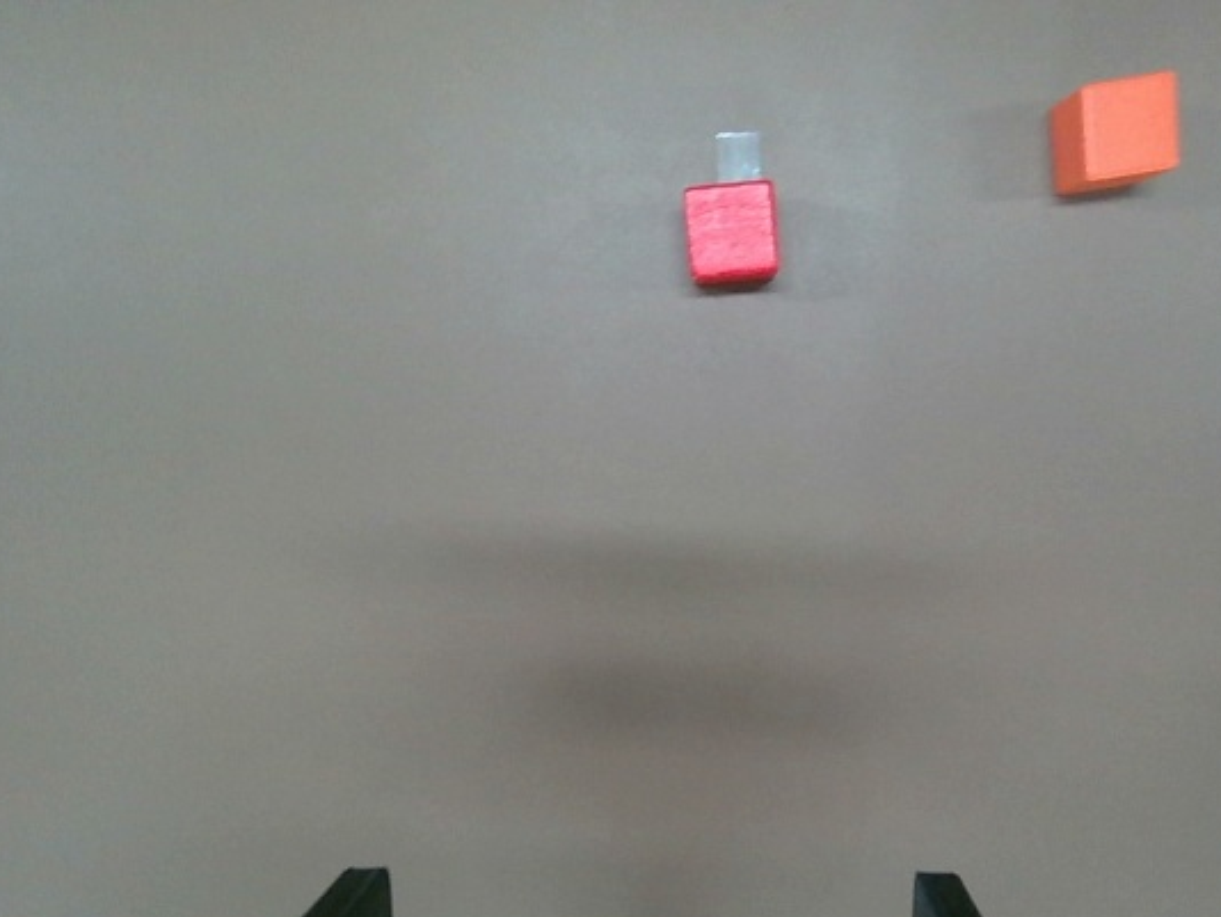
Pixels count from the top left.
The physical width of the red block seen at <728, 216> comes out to 49 millimeters.
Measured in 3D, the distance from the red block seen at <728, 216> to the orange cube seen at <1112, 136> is 213 millimeters.
